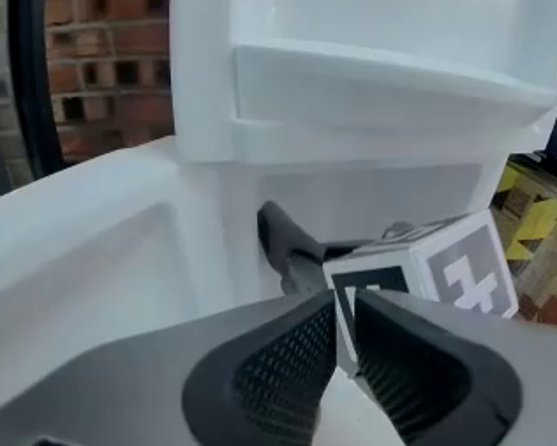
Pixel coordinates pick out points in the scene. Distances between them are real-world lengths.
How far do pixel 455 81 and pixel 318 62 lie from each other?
5.9 centimetres

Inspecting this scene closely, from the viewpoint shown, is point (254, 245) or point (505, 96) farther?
point (254, 245)

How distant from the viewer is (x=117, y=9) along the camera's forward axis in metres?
0.333

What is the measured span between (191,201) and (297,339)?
9.4cm

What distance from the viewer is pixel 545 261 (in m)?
0.300

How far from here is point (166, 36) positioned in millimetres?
371

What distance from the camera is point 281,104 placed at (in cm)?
10.7

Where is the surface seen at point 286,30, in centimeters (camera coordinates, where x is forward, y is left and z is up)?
(11.3, 0.1, 9.6)

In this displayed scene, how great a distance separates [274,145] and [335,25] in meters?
0.075

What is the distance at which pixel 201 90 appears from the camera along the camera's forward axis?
0.350ft

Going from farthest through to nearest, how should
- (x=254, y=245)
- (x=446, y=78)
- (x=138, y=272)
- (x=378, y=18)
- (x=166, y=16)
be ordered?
(x=166, y=16) → (x=254, y=245) → (x=138, y=272) → (x=378, y=18) → (x=446, y=78)

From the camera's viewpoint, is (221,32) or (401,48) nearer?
(221,32)

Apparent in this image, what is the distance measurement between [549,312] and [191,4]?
582 mm

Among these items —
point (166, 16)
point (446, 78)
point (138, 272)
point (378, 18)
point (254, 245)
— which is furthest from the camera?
point (166, 16)

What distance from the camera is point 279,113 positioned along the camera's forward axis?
0.362 feet

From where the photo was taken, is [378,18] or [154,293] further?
[154,293]

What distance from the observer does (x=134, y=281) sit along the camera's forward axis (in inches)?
5.90

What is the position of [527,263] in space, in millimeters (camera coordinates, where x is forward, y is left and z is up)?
(335, -406, -98)

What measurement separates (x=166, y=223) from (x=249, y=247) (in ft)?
0.288

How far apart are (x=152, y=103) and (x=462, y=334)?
1.723ft

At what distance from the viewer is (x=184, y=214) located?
15.0cm

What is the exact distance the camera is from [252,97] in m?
0.107

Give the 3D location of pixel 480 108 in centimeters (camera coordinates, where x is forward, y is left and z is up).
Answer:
(9.6, -9.8, 5.3)
